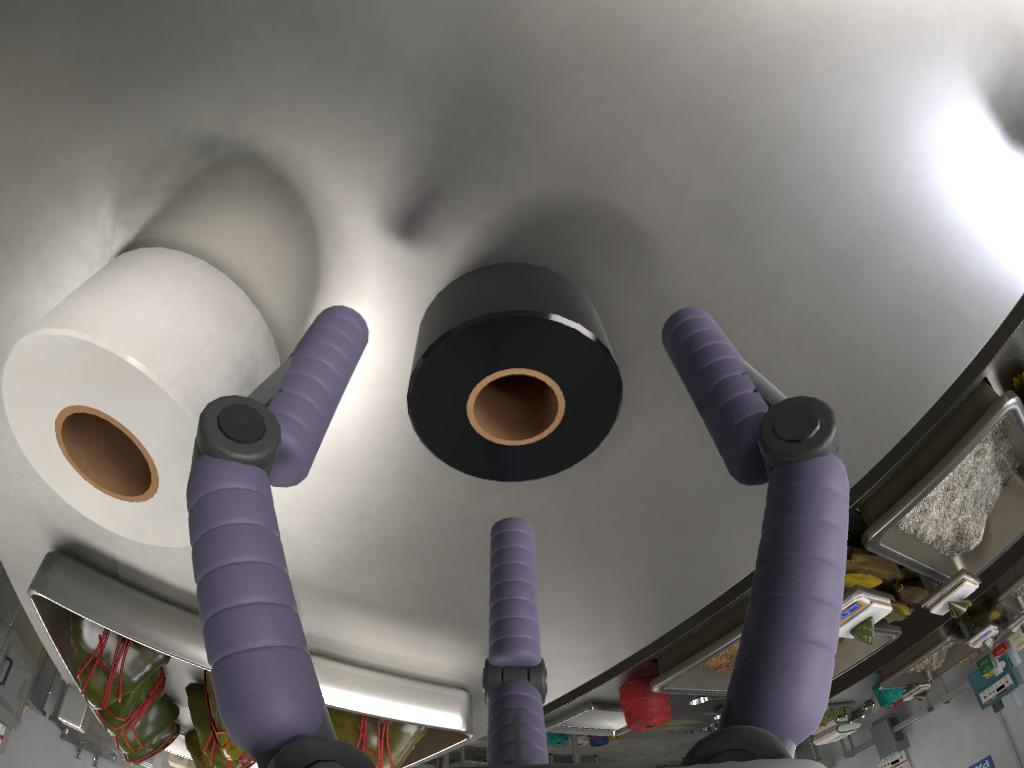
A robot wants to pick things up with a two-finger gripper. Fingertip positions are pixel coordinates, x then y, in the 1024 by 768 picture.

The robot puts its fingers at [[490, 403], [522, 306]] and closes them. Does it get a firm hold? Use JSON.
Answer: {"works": false, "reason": "too_narrow"}

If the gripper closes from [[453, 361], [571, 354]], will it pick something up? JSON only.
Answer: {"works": false, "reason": "too_narrow"}

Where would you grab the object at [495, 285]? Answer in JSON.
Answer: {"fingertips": [[383, 371], [643, 345]]}

